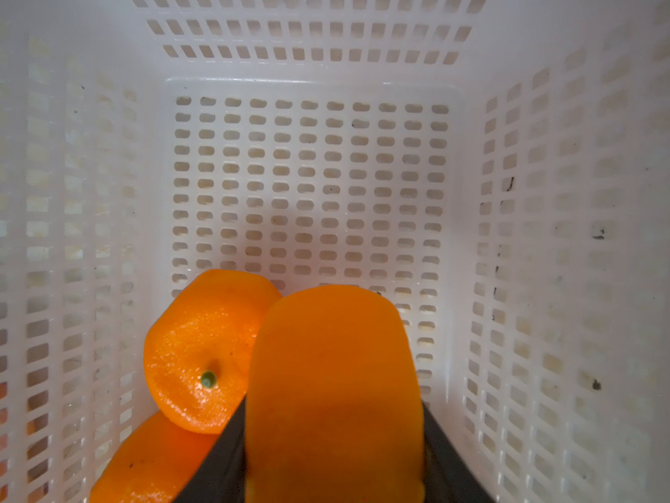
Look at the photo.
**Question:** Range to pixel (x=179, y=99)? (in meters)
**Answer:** Roughly 0.178 m from the viewpoint.

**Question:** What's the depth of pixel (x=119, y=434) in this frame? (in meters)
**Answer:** Roughly 0.166 m from the viewpoint.

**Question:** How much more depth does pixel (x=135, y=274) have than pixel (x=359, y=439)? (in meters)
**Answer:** by 0.093 m

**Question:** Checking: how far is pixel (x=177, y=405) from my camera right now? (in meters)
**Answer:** It's roughly 0.129 m from the lens.

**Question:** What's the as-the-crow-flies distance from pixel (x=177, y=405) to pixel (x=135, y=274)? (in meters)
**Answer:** My estimate is 0.082 m.

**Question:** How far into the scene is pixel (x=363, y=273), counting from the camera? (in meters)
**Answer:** Depth: 0.184 m.

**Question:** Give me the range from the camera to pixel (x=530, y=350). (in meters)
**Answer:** About 0.129 m.

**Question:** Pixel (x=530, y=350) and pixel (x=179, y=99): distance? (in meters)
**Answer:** It comes to 0.236 m.

